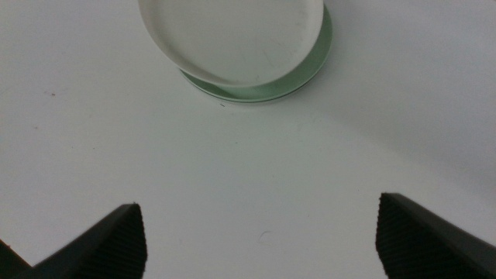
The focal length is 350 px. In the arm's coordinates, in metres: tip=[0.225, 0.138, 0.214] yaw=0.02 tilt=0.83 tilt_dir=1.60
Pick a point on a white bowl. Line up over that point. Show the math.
White bowl: at (232, 39)
Going straight down, the gripper lands: below the image
Gap right in the image ≈ -0.028 m
Gap up in the image ≈ 0.270 m
Image right, in the arm's axes = (cos(yaw), sin(yaw)) = (cos(0.02), sin(0.02)) = (1.000, 0.020)
Image up, in the arm's axes = (-sin(yaw), cos(yaw)) = (-0.020, 1.000)
Move = gap right × image right + gap up × image up = -0.028 × (1.000, 0.020) + 0.270 × (-0.020, 1.000) = (-0.033, 0.269) m
Target = tip + move = (0.225, 0.138) + (-0.033, 0.269) = (0.192, 0.407) m
Distance to move = √((-0.033)² + 0.269²) = 0.271 m
Lined up before moving (within 0.02 m)? 0.271 ≥ 0.02, so no
